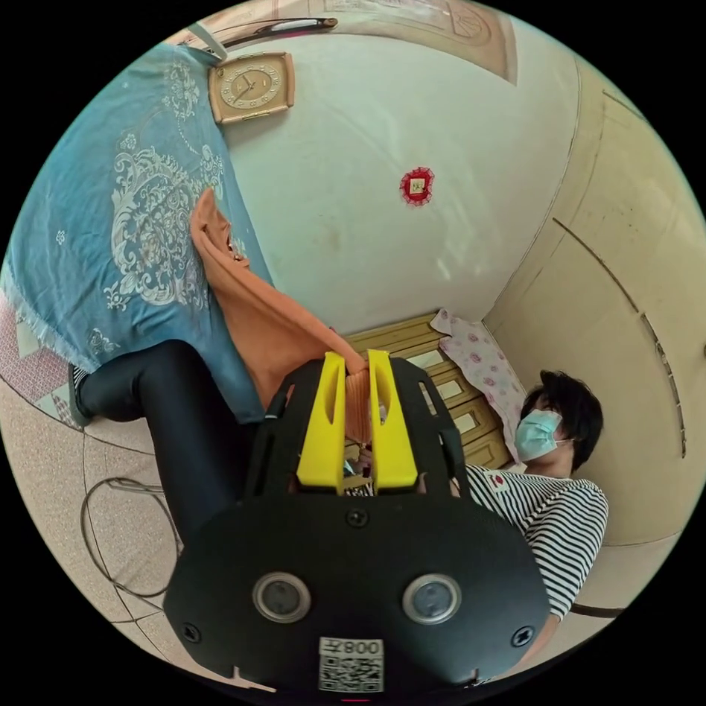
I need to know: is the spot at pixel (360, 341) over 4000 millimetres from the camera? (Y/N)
N.
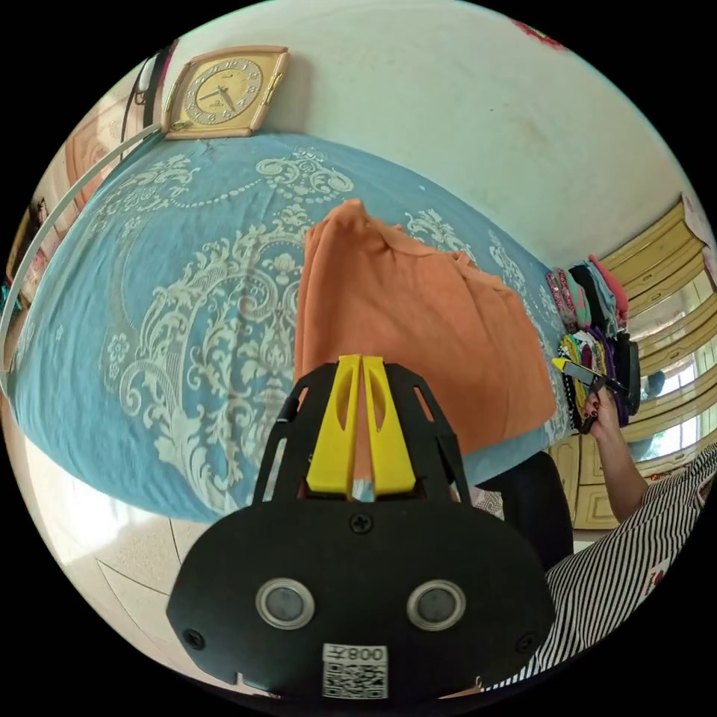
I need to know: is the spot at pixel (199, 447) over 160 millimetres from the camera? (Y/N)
Y.
